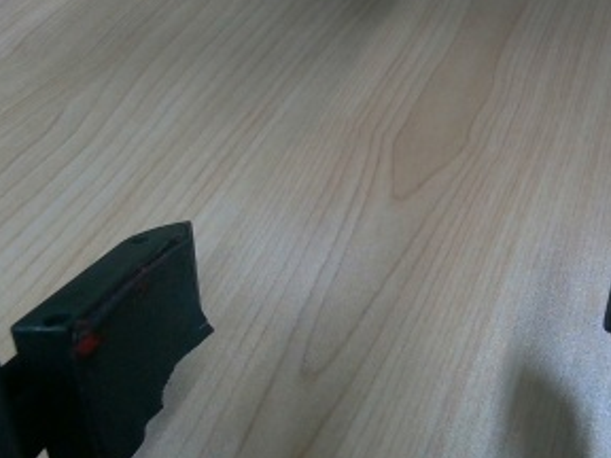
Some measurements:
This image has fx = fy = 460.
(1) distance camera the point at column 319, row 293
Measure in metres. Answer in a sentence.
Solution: It's 0.125 meters away.
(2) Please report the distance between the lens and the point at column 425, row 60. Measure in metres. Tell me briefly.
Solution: About 0.174 meters.
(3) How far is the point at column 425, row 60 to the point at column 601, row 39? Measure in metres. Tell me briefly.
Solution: Close to 0.071 meters.
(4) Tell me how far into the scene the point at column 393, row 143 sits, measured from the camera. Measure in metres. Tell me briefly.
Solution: Estimated at 0.152 meters.
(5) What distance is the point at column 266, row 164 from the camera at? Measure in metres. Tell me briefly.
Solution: Depth: 0.154 meters.
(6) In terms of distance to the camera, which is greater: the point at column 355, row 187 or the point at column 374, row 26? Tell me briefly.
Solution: The point at column 374, row 26, by depth.
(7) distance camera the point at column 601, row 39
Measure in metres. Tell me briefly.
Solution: Looks like 0.169 meters.
